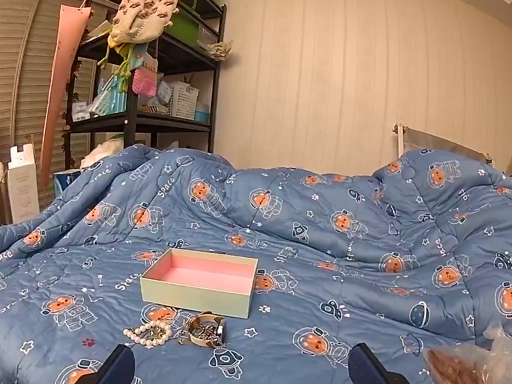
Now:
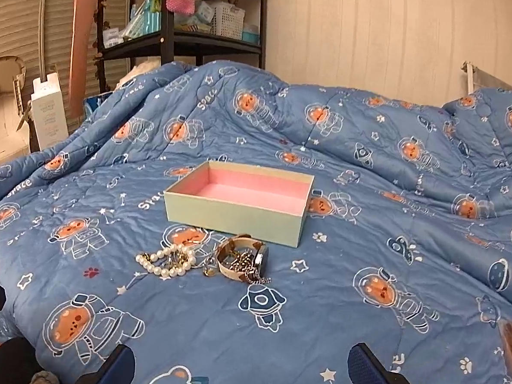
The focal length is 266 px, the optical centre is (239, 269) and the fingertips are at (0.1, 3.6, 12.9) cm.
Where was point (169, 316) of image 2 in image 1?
[159, 374]
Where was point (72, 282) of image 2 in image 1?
[73, 350]
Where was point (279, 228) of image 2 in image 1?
[232, 304]
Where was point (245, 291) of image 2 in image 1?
[212, 354]
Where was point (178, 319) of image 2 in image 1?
[166, 376]
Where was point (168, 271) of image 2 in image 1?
[151, 341]
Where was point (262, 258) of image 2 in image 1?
[222, 329]
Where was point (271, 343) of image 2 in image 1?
out of view
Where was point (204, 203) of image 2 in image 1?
[172, 287]
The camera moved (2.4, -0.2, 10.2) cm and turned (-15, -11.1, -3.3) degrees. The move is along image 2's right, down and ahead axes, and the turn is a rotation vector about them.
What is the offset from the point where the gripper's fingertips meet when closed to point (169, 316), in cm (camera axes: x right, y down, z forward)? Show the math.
In image 1: (159, 374)
Lens distortion: too large to triangulate
Depth ~ 25.0 cm
Right of the camera ~ -6.8 cm
Down from the camera ~ 4.6 cm
From the fingertips = (right, down, depth) - fingertips = (-6.8, 4.6, 25.0) - (0.1, 3.6, 12.9) = (-6.9, 1.0, 12.1) cm
Would closing now pinch that exact spot? no
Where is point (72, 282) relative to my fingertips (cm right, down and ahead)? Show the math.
In image 1: (73, 350)
Lens distortion: too large to triangulate
Depth ~ 27.4 cm
Right of the camera ~ -20.2 cm
Down from the camera ~ 1.6 cm
From the fingertips = (right, down, depth) - fingertips = (-20.2, 1.6, 27.4) - (0.1, 3.6, 12.9) = (-20.3, -2.0, 14.5) cm
Would closing now pinch that exact spot? no
